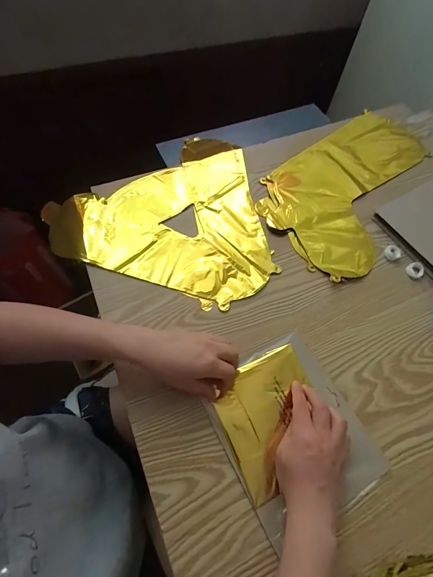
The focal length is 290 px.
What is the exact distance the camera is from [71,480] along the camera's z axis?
0.296 metres

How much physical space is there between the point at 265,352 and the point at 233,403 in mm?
81

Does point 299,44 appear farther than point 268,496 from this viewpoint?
Yes

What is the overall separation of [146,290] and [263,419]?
23.9 centimetres

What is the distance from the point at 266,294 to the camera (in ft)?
1.443

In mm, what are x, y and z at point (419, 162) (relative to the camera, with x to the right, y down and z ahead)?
(416, -257, 593)

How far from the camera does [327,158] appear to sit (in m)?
0.583

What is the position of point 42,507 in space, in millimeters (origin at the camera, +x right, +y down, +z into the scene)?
(-141, 178, 235)

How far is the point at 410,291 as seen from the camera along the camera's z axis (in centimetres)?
45.6

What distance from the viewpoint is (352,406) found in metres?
0.373

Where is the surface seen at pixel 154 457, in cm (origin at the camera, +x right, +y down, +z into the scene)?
(-7.2, 19.5, 33.4)

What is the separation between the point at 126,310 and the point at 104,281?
0.201ft

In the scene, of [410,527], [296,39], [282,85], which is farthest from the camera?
[282,85]

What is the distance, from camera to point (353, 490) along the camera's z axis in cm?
33.1

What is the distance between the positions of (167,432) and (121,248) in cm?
27.3

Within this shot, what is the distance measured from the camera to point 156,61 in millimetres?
839

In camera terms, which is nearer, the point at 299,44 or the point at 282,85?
the point at 299,44

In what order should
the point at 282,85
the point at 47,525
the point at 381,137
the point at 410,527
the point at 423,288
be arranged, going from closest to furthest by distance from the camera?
1. the point at 47,525
2. the point at 410,527
3. the point at 423,288
4. the point at 381,137
5. the point at 282,85

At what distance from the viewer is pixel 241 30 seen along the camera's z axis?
3.387 feet

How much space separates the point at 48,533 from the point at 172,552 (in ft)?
0.439

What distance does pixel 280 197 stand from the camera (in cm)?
52.8

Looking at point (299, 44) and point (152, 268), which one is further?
point (299, 44)

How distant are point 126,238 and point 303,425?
364mm
